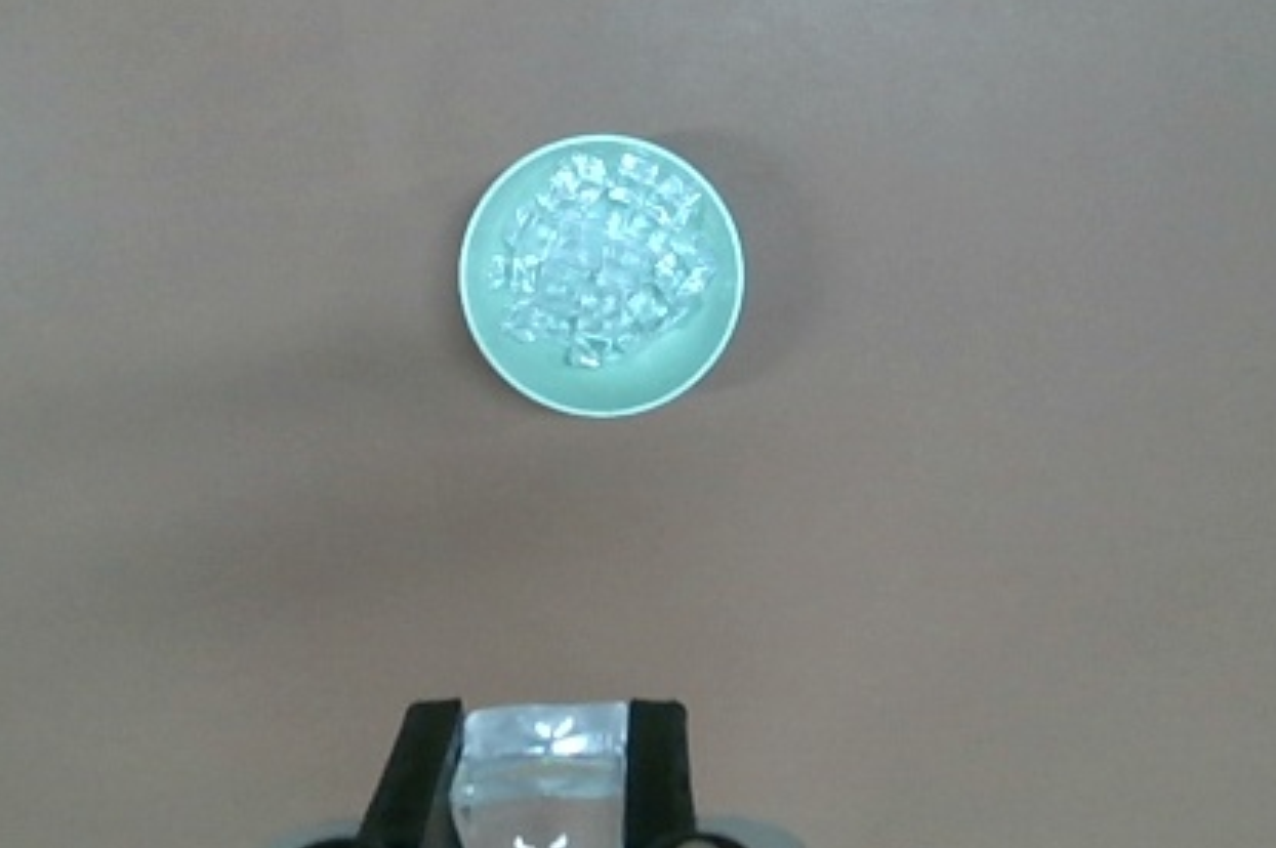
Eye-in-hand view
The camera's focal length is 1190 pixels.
In reality, the pale green bowl @ (653, 376) is 13.7 centimeters wide.
The scene depth at the pale green bowl @ (653, 376) is 59.3 centimeters.
The estimated distance from the pale green bowl @ (653, 376) to the glassy ice cube @ (542, 772) is 45.4 centimeters.
